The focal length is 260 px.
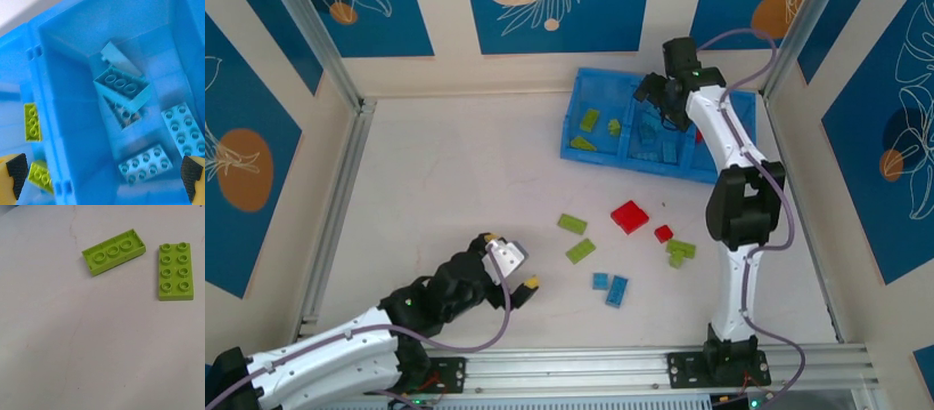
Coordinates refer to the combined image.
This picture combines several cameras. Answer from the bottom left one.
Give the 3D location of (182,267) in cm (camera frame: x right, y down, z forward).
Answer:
(7.6, -3.8, 24.6)

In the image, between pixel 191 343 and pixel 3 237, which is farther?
pixel 3 237

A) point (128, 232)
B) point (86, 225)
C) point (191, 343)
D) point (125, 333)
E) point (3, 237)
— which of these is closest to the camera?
point (191, 343)

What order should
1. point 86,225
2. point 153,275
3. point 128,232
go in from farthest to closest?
point 86,225 > point 128,232 > point 153,275

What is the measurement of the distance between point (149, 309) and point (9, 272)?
177mm

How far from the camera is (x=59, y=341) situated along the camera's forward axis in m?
0.254

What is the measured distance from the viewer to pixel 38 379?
0.240 m

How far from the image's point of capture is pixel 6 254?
33.8 cm

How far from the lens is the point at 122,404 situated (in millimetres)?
211

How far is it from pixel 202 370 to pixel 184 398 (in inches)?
1.05

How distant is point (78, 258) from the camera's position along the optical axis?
0.303 meters

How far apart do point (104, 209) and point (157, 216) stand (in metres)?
0.071

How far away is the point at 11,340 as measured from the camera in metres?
0.268

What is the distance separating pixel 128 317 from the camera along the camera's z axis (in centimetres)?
24.8

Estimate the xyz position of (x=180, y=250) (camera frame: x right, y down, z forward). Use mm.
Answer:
(78, -57, 258)

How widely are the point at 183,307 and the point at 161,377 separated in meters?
0.068

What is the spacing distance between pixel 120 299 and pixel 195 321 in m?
0.073

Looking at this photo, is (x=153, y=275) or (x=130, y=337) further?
(x=153, y=275)

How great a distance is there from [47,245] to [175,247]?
15.7 centimetres

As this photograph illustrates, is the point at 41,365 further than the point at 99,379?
Yes

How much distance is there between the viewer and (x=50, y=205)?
14.51 inches

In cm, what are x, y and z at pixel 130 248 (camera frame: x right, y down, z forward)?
(2.9, -6.2, 27.5)

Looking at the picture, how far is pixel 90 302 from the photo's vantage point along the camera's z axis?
0.268 metres
